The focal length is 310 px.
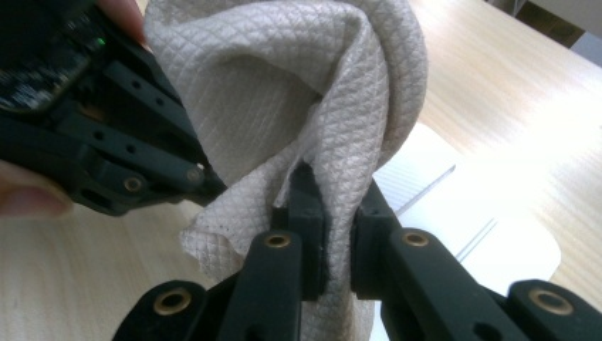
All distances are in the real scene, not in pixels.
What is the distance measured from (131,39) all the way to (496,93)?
0.302 m

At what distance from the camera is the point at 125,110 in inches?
4.60

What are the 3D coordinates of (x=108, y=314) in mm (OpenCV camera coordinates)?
(-88, 66, 141)

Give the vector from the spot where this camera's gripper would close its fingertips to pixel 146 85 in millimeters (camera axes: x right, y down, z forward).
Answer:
(-68, -39, 6)

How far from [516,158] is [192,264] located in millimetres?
244

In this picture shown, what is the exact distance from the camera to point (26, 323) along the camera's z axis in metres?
0.135

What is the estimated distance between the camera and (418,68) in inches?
3.08

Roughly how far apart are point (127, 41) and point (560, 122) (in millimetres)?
337

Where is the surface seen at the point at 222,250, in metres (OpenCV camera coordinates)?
(-0.024, 0.024, 0.094)

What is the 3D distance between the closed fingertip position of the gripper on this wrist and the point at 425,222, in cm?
8.8

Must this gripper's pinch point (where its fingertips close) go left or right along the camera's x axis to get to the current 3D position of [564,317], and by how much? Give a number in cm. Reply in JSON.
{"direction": "right", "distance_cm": 3.4}

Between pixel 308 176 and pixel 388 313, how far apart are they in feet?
0.132

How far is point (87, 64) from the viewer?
3.92 inches

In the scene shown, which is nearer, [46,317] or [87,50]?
[87,50]

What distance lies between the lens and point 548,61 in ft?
1.109

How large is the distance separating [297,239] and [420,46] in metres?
0.056

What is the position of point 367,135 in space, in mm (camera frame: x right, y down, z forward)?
(17, -9, 79)

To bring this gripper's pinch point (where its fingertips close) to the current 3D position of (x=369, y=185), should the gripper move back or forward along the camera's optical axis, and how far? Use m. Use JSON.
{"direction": "back", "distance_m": 0.024}

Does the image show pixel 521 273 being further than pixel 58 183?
Yes

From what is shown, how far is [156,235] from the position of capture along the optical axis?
0.165 metres

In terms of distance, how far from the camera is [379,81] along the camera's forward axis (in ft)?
0.252

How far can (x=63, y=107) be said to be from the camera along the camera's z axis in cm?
9.6

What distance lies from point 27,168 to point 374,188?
0.100m

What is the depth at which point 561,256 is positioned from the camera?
191 millimetres

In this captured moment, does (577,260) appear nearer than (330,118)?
No

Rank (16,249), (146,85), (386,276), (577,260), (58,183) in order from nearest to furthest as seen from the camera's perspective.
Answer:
1. (386,276)
2. (58,183)
3. (146,85)
4. (16,249)
5. (577,260)

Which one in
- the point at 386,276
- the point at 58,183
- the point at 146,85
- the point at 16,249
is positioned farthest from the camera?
the point at 16,249
